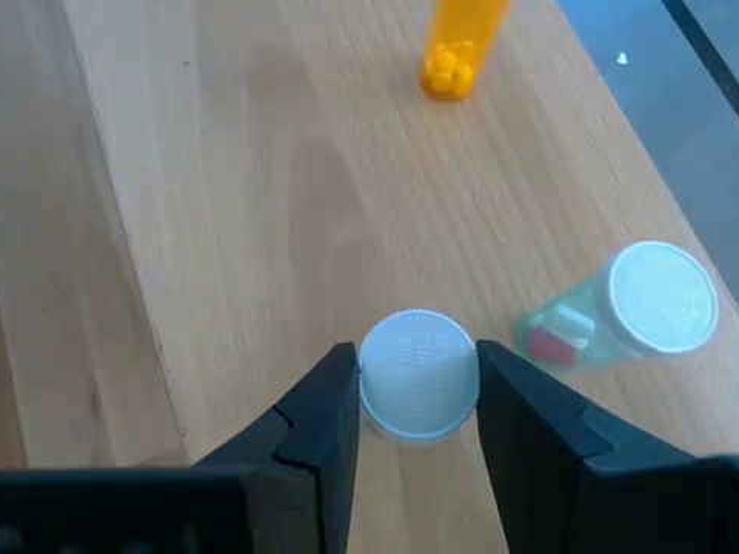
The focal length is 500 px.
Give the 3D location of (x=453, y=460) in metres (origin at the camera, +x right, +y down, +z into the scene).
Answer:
(0.027, 0.058, 0.157)

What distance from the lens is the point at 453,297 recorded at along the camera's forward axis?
0.561 feet

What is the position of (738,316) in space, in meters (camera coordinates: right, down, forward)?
(0.134, 0.014, 0.178)

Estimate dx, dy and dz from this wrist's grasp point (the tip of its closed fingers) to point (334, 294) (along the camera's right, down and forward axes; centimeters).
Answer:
(-2.2, -1.3, 5.7)

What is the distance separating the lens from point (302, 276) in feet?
0.547

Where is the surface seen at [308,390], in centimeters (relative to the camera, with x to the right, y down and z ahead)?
(-1.0, 1.8, 8.1)

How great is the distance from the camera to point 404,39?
198 mm

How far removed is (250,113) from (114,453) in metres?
0.214

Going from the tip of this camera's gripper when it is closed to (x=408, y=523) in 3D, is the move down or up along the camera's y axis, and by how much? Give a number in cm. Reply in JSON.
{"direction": "down", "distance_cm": 5.5}

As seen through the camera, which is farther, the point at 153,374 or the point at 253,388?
the point at 153,374

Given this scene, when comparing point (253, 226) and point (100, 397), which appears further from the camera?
point (100, 397)

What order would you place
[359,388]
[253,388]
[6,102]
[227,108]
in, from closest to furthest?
[359,388], [253,388], [227,108], [6,102]

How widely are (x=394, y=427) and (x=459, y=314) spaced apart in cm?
7.9

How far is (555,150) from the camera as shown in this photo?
0.190m

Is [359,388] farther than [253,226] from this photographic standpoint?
No

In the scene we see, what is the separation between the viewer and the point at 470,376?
0.099 m

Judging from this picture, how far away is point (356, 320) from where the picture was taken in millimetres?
165

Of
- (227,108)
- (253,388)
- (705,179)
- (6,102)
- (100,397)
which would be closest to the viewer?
(253,388)

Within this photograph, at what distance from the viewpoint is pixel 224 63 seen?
18.8 centimetres

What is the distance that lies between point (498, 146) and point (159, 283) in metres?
0.130

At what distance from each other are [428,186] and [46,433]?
258mm

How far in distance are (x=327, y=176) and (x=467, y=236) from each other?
0.178 feet

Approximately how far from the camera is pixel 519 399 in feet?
0.254

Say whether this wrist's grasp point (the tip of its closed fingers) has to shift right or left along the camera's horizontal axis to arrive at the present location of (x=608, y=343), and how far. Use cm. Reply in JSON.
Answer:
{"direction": "right", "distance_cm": 4.6}

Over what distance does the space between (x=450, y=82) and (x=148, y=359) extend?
232 millimetres

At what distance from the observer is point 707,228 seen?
1.270 metres

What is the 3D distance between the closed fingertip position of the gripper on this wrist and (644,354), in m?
0.052
